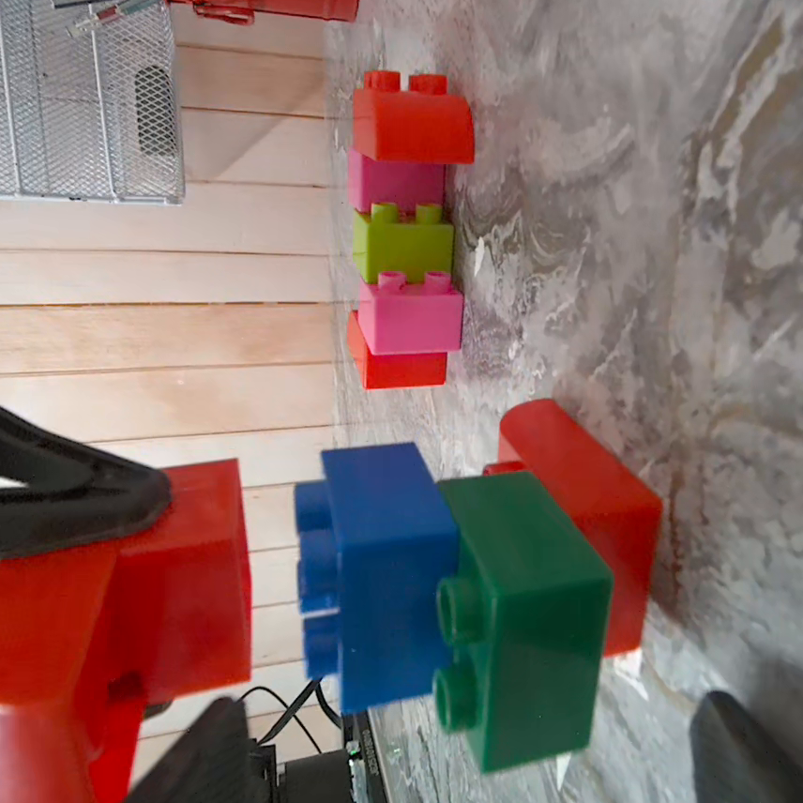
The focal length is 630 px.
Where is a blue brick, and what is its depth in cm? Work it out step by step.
Pixel: (375, 524)
Edge pixels: (300, 582), (451, 574)
Apparent span = √((451 - 300)² + (582 - 574)²) = 151 px
True span ≈ 2.4 cm
Depth = focal length · true span / apparent span = 630 · 2.4 / 151 = 10.0 cm
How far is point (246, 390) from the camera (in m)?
0.682
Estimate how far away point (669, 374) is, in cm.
11.0
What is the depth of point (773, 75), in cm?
8.5
